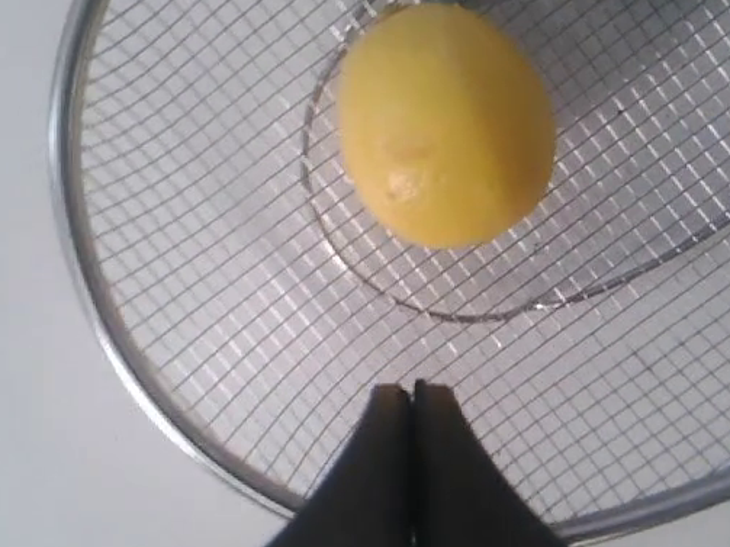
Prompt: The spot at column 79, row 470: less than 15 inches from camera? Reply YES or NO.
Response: YES

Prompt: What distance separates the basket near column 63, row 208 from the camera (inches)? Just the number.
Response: 6.5

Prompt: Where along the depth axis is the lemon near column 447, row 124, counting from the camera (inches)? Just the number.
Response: 6.3

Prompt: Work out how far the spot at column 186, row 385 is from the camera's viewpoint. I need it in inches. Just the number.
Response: 9.7

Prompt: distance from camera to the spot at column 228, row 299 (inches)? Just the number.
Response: 9.5

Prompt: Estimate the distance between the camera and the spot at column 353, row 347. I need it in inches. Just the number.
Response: 9.3

